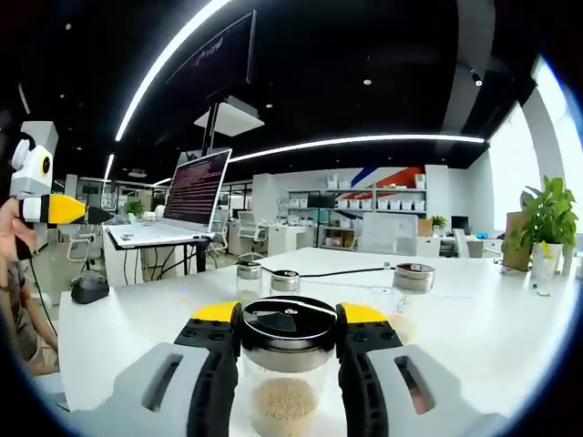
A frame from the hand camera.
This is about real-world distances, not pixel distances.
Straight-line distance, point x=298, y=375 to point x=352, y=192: 5.27 metres.
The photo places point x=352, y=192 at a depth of 5.00 metres.
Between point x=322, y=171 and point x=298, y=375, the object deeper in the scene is point x=322, y=171.
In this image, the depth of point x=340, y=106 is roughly 2.73 metres.
